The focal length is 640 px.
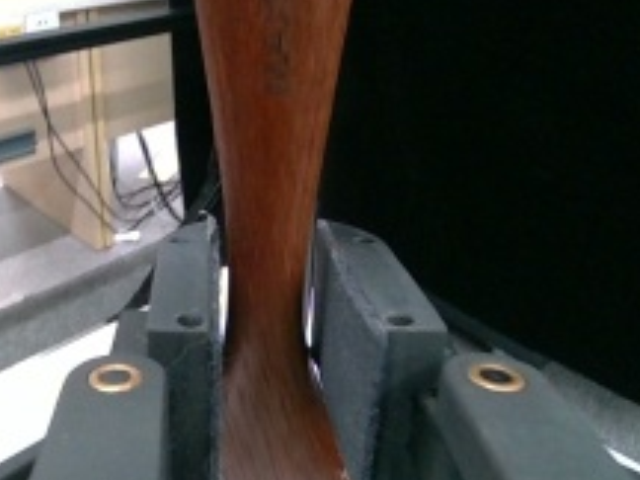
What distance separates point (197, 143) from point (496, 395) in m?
1.534

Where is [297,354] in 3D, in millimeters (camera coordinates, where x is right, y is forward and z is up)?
(-4, 101, -18)

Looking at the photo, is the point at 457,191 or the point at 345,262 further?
the point at 457,191

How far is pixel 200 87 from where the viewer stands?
57.86 inches

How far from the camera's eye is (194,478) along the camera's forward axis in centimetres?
7.9

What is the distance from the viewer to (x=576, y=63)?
80.7 cm

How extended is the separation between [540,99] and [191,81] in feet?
2.808

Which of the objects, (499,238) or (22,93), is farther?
(22,93)

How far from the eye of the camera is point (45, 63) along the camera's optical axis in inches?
56.18

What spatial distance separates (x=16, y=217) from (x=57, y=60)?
0.648m

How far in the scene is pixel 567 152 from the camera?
0.852 metres

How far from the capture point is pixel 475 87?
0.879 metres

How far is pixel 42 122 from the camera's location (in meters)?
1.481

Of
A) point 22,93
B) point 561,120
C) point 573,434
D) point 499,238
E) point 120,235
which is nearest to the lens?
point 573,434

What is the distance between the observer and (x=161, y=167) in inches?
79.26

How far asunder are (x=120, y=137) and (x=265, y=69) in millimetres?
1781

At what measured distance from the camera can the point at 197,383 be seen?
76 mm

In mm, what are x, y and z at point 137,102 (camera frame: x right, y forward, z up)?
(-493, 1680, 374)

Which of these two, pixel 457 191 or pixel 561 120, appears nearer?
pixel 561 120

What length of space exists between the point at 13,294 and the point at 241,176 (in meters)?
1.660

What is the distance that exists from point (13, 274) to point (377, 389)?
5.768 feet

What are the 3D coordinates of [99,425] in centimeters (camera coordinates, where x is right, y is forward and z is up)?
(-2.1, 5.9, -1.8)

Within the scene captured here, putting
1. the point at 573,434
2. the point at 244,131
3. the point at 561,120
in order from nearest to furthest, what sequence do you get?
the point at 573,434
the point at 244,131
the point at 561,120
